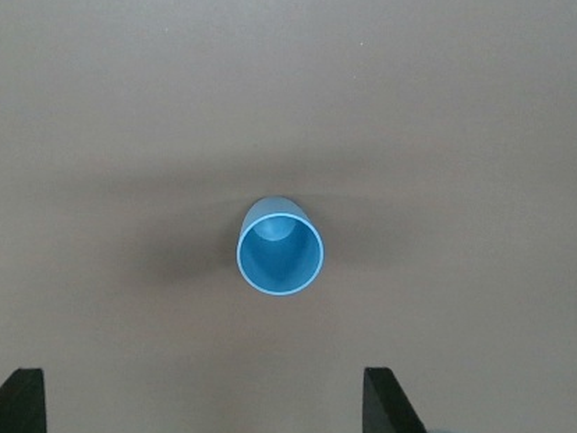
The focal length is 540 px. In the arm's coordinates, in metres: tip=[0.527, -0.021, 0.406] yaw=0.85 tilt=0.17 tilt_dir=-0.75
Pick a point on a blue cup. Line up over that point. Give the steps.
Blue cup: at (280, 254)
Where the gripper would land: (231, 133)
Error right in the picture: about 0.049 m
Error up in the picture: about -0.121 m
Picture right, in the arm's axes = (cos(yaw), sin(yaw)) = (cos(0.85), sin(0.85)) = (0.660, 0.751)
Picture up, in the arm's axes = (-sin(yaw), cos(yaw)) = (-0.751, 0.660)
Move = error right * picture right + error up * picture up = 0.049 * (0.660, 0.751) + (-0.121) * (-0.751, 0.660) = (0.123, -0.043) m
Goal = tip + move = (0.527, -0.021) + (0.123, -0.043) = (0.650, -0.064) m
Distance to move = sqrt(0.123^2 + (-0.043)^2) = 0.130 m
Lined up before the move (within 0.02 m)? 0.130 >= 0.02, so no
